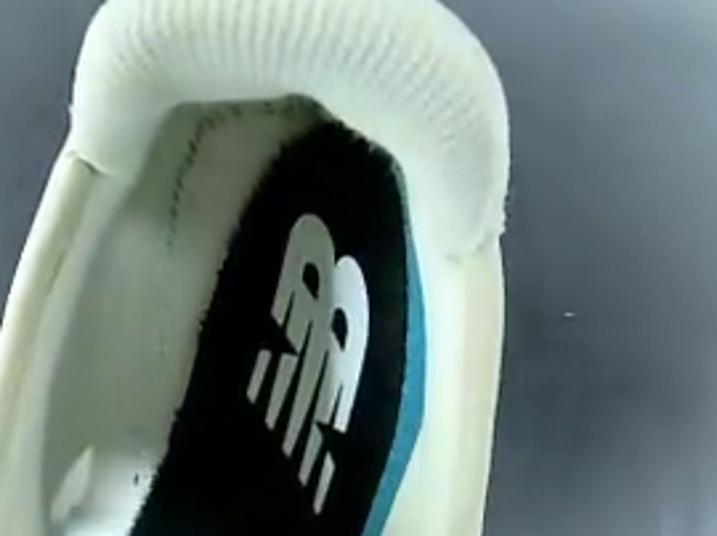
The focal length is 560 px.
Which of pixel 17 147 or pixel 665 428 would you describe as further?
pixel 665 428

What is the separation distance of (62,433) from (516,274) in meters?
0.138

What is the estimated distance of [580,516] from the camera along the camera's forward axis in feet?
0.606

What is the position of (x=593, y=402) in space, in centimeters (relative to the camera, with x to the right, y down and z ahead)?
(8.5, 4.2, 18.3)

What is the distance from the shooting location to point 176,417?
121 millimetres

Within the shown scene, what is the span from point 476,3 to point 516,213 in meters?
0.069

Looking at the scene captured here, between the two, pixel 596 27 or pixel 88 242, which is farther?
pixel 596 27

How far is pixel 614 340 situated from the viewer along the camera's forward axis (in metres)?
0.183

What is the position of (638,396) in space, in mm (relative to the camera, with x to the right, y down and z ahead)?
(107, 41, 187)

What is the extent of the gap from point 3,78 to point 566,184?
0.594 feet

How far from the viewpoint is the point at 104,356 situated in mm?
95

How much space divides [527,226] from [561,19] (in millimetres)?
77

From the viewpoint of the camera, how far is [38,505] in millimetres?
82

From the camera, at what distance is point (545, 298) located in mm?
177

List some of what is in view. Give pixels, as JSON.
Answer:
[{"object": "black insole", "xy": [285, 402]}, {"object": "shoe", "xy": [280, 30]}]

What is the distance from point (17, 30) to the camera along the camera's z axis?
0.142m

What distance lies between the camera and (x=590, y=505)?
0.185 metres

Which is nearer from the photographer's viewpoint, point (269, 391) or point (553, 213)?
point (269, 391)
